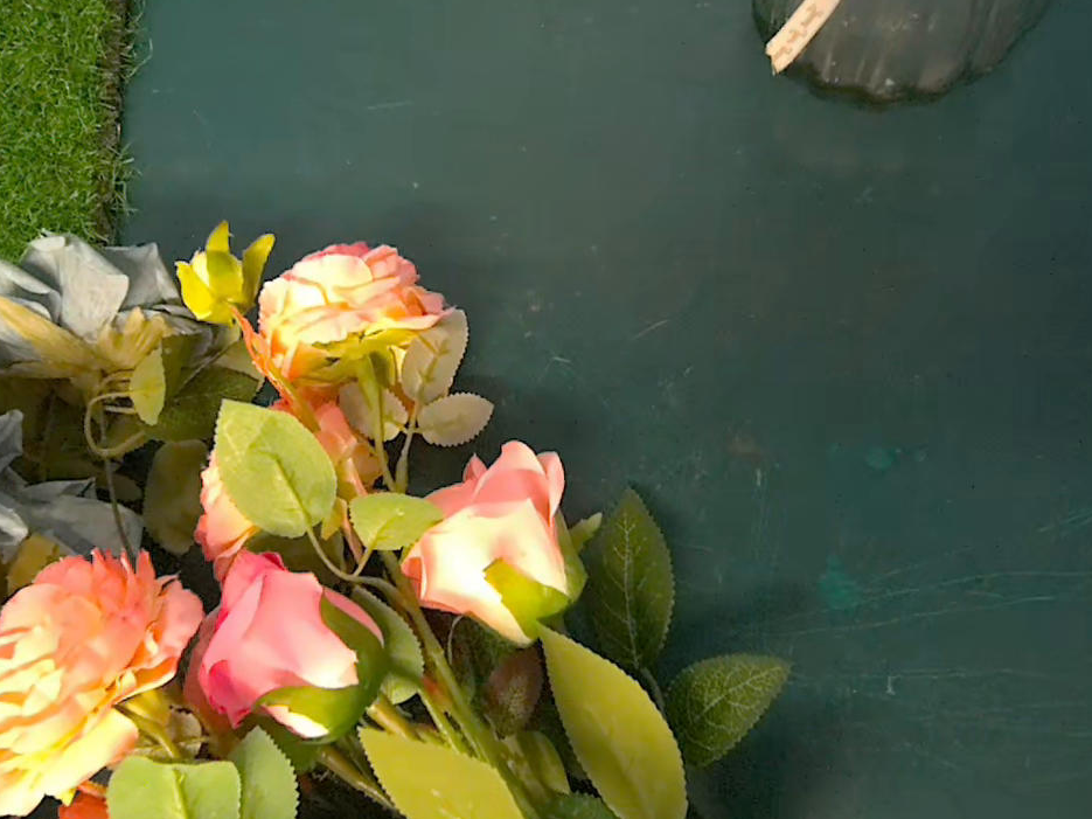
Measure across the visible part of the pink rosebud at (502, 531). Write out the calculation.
Real span ≈ 5.6 cm
Edge pixels: (471, 615), (532, 451)
Span in the image = √((532 - 471)² + (615 - 451)²) = 175 px
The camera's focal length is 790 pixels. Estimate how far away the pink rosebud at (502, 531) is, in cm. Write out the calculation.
Depth = focal length × real span / span in the image = 790 × 5.6 / 175 = 25.3 cm
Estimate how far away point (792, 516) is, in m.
0.284
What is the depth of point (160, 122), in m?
0.399
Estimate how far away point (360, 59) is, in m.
0.378
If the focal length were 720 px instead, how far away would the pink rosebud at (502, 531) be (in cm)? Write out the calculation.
Depth = focal length × real span / span in the image = 720 × 5.6 / 175 = 23.0 cm
